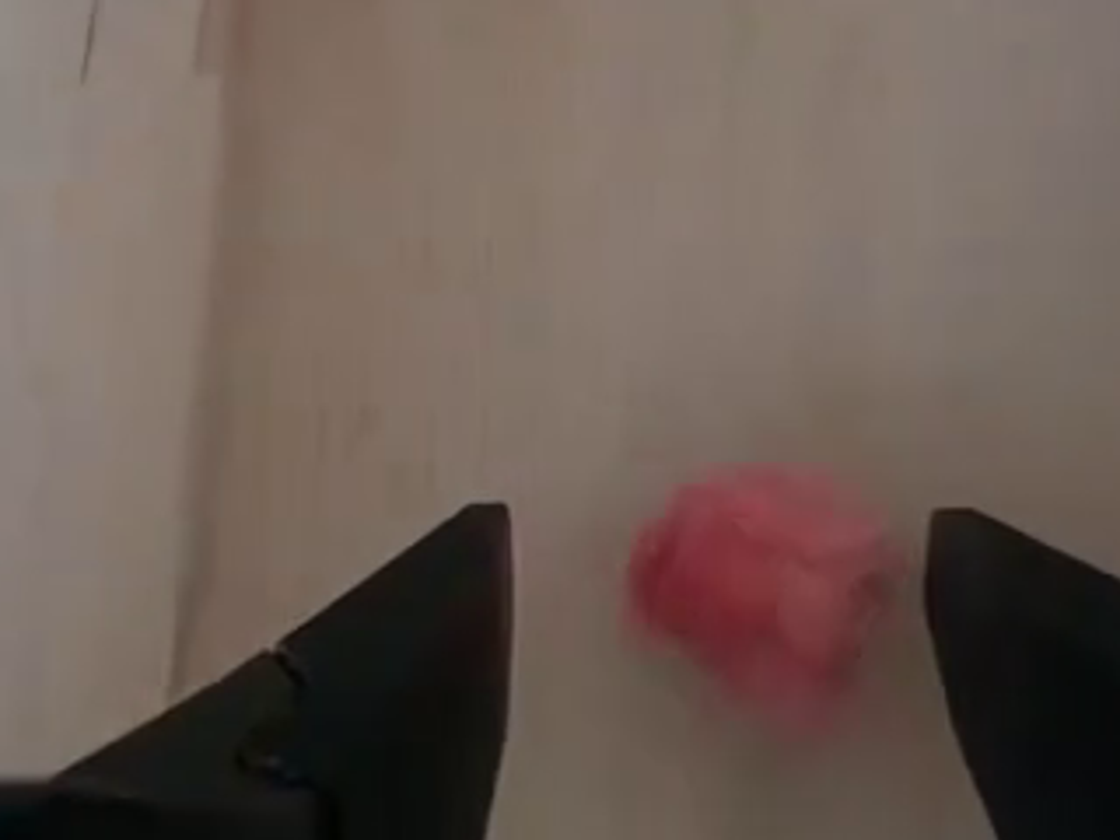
| the small pink-red toy berry at pixel (757,593) camera distance (millimeters) | 122 |
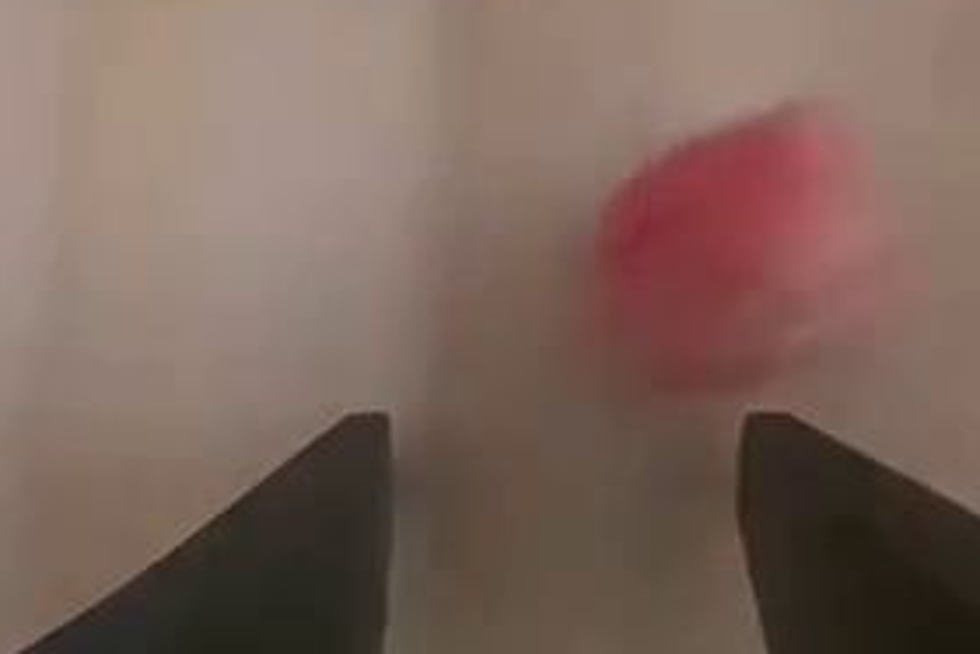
| the small red berry at pixel (740,250) camera distance (millimeters) | 120 |
